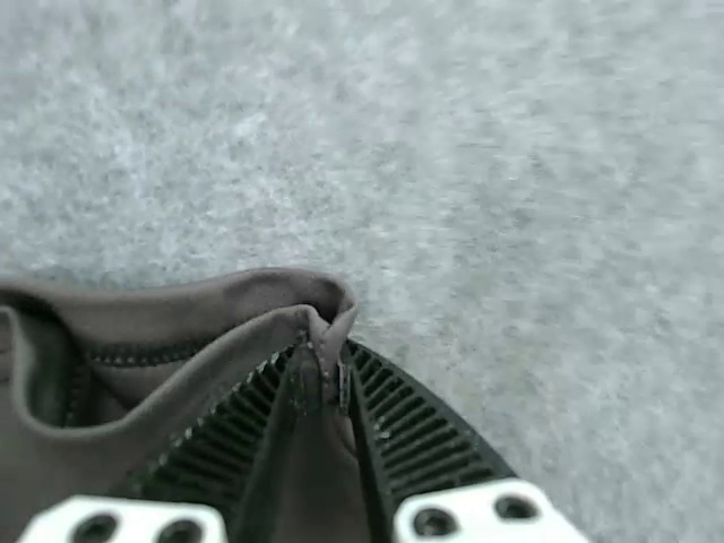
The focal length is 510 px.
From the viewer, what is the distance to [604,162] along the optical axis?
0.521 feet

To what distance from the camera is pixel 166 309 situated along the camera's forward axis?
124 mm

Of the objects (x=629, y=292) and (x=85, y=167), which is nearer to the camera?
(x=85, y=167)

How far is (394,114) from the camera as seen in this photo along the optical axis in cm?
13.9

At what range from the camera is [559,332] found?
0.164 meters

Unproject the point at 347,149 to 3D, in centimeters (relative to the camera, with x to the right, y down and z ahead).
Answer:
(-0.1, -3.1, 13.7)

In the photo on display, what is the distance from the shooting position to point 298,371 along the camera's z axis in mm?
118

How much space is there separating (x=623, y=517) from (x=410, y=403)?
0.131 meters

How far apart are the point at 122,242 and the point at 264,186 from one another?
37 millimetres

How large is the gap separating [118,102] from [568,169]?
125 mm

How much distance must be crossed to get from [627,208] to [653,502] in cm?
10.7

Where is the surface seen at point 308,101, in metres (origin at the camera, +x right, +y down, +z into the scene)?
(-0.011, -0.043, 0.133)

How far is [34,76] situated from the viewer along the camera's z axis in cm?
11.6

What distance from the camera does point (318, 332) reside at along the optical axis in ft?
0.418

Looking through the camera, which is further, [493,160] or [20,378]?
[493,160]

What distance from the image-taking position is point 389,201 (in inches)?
5.61

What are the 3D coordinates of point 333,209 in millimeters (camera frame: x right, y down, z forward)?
(-5, -15, 139)

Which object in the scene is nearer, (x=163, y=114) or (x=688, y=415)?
(x=163, y=114)

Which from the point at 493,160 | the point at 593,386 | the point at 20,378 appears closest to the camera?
the point at 20,378

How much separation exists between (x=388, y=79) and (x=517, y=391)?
10.2cm

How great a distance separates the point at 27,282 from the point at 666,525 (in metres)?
0.222

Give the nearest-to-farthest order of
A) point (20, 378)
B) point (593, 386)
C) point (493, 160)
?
1. point (20, 378)
2. point (493, 160)
3. point (593, 386)

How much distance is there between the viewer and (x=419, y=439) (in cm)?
9.2
